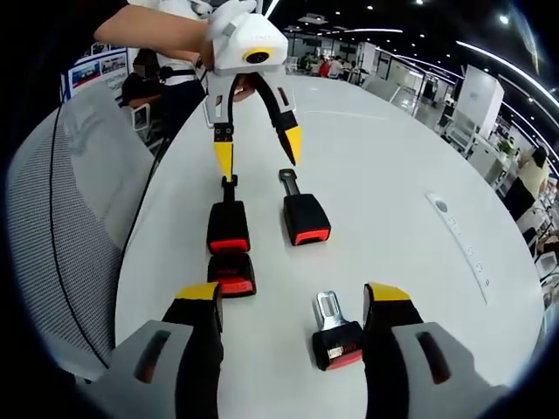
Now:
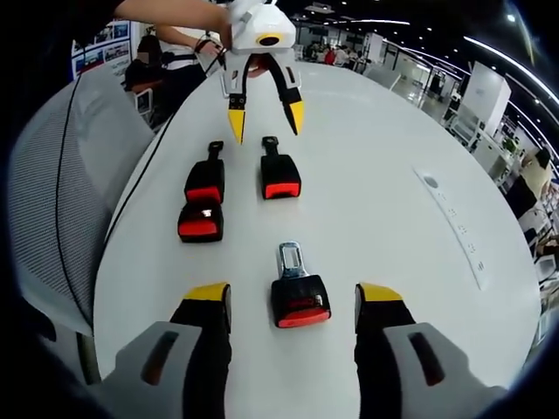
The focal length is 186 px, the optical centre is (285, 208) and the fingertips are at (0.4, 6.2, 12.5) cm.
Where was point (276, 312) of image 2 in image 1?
[318, 357]
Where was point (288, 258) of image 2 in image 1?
[325, 307]
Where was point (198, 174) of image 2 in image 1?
[218, 221]
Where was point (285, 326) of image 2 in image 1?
[327, 369]
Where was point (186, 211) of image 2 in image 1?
[214, 266]
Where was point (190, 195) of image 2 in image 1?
[215, 246]
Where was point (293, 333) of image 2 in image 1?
[335, 374]
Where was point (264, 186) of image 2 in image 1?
[292, 233]
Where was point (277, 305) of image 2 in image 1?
[318, 351]
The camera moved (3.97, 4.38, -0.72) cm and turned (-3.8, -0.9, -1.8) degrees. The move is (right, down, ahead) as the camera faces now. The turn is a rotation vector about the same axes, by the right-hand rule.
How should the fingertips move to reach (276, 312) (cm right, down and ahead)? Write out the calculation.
Match in image 1: (318, 357)
Lens distortion: too large to triangulate
Depth ≈ 14.3 cm
Right of the camera ≈ -0.8 cm
Down from the camera ≈ 9.0 cm
Offset = (right, down, depth) - fingertips = (-0.8, 9.0, 14.3) - (0.4, 6.2, 12.5) = (-1.2, 2.8, 1.8) cm
If I closed now, would that point be between the fingertips? no
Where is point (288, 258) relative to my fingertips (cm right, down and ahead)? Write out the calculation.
Match in image 1: (325, 307)
Lens distortion: too large to triangulate
Depth ≈ 19.4 cm
Right of the camera ≈ 0.3 cm
Down from the camera ≈ 5.4 cm
Offset = (right, down, depth) - fingertips = (0.3, 5.4, 19.4) - (0.4, 6.2, 12.5) = (-0.1, -0.8, 6.9) cm
If I closed now, would that point be between the fingertips? no
